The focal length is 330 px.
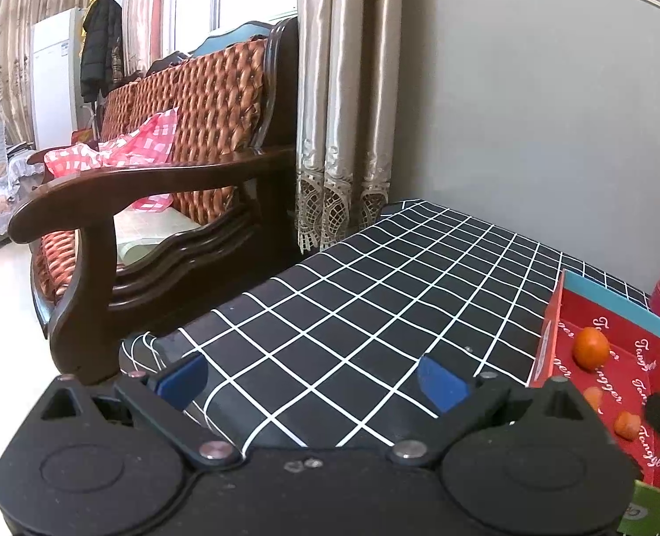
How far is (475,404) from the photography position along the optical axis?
0.246ft

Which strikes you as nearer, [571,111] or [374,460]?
[374,460]

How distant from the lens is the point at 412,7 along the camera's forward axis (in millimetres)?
491

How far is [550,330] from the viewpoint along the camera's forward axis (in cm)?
21.8

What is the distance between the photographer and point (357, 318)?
298 mm

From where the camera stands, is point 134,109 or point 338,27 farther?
point 134,109

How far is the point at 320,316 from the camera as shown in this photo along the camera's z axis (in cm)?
29.6

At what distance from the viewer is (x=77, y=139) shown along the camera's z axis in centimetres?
149.5

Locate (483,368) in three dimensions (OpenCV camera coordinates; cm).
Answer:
(12.9, 8.3, 24.5)

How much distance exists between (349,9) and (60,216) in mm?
571

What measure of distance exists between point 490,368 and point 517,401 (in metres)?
0.19

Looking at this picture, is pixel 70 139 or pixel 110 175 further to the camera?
pixel 70 139

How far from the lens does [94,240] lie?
0.42m

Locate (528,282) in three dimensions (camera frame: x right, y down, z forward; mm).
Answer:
(260, 16, 373)

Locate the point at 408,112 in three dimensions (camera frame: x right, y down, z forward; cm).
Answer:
(16.1, -31.5, 59.8)

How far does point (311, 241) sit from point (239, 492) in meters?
0.62

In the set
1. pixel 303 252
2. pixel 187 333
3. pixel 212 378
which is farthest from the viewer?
pixel 303 252

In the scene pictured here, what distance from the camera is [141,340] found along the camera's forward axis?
276 millimetres

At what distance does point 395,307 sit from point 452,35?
53.2cm

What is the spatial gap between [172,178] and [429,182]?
0.48m

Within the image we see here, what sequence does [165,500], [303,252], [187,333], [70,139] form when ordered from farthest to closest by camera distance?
[70,139]
[303,252]
[187,333]
[165,500]

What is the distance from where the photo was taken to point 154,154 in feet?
2.82

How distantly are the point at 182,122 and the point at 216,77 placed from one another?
0.19 meters
